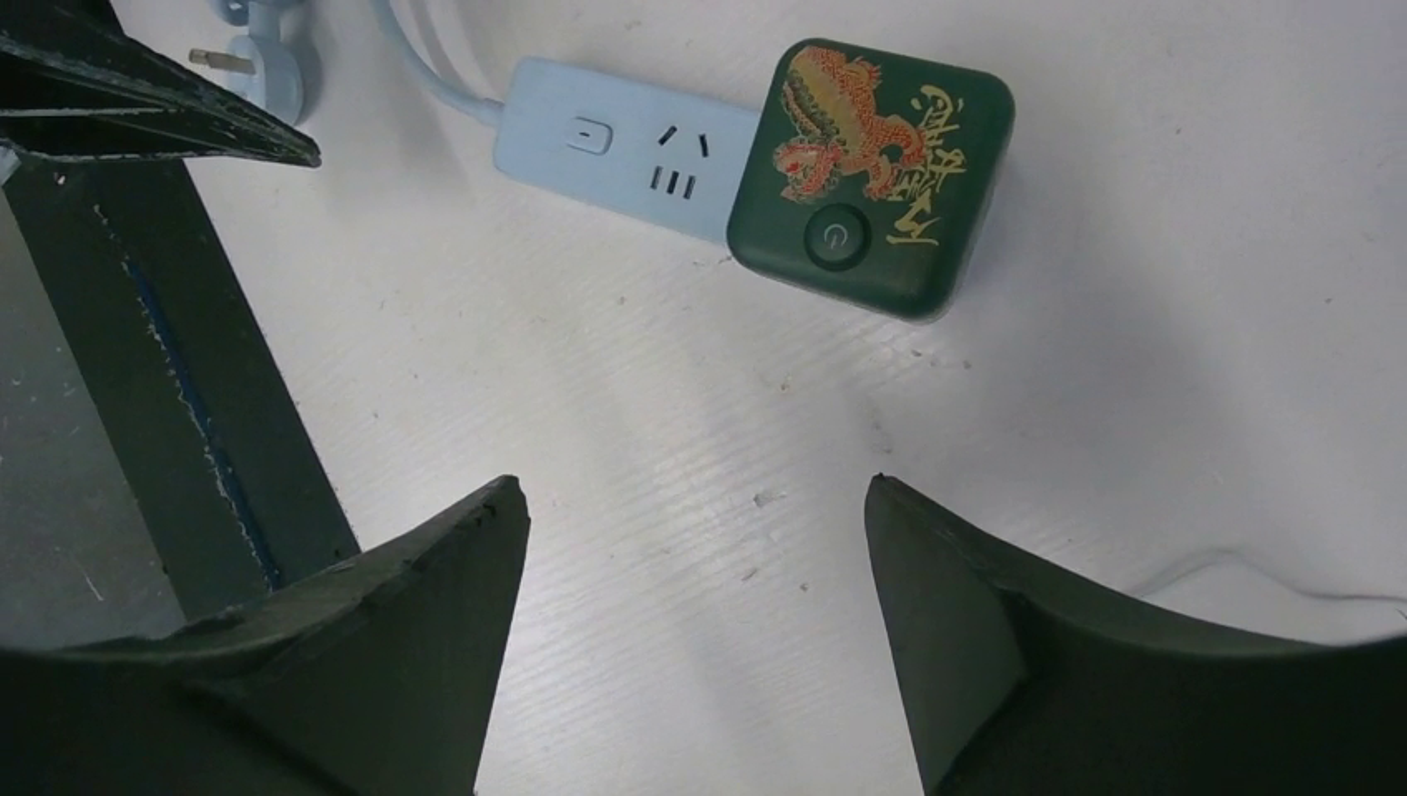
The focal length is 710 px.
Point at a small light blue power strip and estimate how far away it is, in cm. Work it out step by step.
Location: (623, 150)
Endpoints: (603, 208), (637, 81)
Size in pixels = √((637 - 603)² + (208 - 81)²) = 131 px
True size ≈ 4.4 cm
Depth = focal length · true size / size in pixels = 710 · 4.4 / 131 = 23.8 cm
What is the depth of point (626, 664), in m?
0.29
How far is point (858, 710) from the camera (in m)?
0.26
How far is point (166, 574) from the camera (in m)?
0.38
